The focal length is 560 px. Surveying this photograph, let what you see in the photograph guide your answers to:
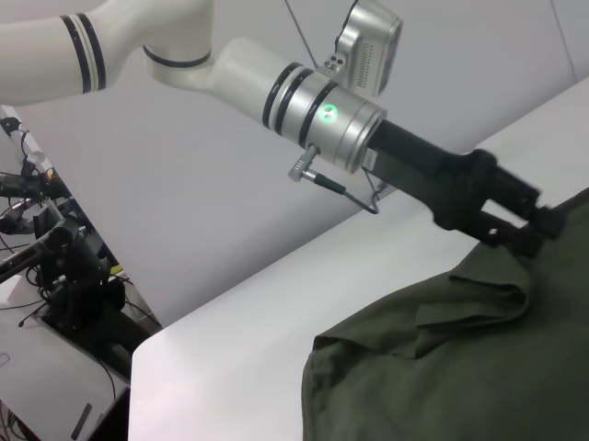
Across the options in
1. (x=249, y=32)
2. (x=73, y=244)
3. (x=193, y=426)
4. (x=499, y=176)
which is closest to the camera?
(x=499, y=176)

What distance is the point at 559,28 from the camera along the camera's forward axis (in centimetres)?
88.1

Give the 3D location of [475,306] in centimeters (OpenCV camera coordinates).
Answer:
(15.6, 7.5, 49.9)

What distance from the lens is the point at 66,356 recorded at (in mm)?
1568

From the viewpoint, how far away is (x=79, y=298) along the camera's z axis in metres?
1.562

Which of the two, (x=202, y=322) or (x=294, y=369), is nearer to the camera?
(x=294, y=369)

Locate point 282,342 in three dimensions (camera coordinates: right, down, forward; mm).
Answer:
(-19, 135, 626)

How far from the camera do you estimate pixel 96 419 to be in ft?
5.197

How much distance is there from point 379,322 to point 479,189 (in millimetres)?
162

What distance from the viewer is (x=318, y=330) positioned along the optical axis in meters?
0.612

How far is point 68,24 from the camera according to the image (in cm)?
40.4

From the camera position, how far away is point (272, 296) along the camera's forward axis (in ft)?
2.442

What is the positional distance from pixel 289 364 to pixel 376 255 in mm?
195

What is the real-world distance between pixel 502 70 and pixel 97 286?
124.1cm

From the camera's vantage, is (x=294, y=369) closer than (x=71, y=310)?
Yes

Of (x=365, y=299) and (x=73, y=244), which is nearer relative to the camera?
(x=365, y=299)

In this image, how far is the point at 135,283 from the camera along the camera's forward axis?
820 millimetres

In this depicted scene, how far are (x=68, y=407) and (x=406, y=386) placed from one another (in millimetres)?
1374

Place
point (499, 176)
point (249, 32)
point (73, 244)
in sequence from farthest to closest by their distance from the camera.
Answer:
1. point (73, 244)
2. point (249, 32)
3. point (499, 176)

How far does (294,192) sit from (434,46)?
0.985 feet

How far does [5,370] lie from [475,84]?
1390 millimetres

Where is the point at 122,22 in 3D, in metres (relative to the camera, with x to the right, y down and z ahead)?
(-0.133, -0.150, 0.422)

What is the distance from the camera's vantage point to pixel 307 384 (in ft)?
1.712
